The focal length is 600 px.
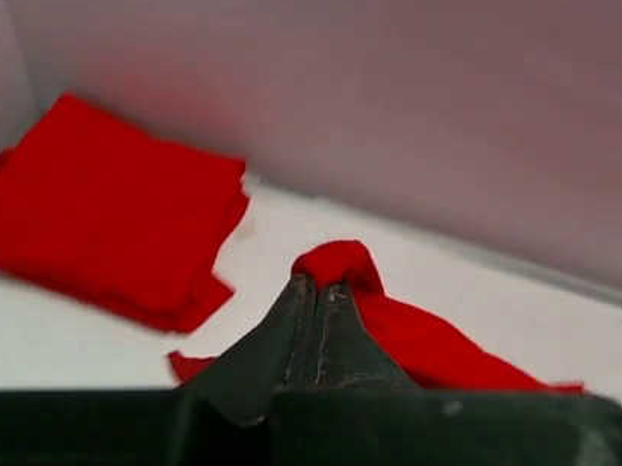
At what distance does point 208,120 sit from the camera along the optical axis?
72.4 centimetres

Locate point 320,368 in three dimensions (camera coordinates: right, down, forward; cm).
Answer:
(0.1, 2.0, 8.8)

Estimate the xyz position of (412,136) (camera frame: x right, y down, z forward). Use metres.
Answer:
(0.114, -0.107, 0.660)

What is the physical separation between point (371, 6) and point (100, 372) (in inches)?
17.68

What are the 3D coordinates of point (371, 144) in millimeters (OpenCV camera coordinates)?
(71, -103, 687)

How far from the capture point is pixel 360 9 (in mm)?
547

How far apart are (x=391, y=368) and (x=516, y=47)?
51.9 cm

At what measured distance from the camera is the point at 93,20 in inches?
25.20

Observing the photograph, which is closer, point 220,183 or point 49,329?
point 49,329

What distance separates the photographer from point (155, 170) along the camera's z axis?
2.326 ft

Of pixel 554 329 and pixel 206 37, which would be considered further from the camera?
pixel 554 329

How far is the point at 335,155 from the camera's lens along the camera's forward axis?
2.348 ft

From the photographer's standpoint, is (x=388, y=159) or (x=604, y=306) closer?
(x=388, y=159)

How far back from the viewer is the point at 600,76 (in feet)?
1.76

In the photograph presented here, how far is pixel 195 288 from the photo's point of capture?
0.67 m

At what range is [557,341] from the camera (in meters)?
0.73

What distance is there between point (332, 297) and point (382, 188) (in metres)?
0.63

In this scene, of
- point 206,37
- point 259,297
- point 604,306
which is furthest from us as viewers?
point 604,306

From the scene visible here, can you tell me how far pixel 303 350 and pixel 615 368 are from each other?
2.479 feet

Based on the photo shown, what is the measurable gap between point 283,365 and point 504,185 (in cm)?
64.2

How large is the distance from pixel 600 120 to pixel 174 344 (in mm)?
498

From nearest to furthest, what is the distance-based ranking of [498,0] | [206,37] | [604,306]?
[498,0], [206,37], [604,306]

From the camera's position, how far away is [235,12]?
0.58m
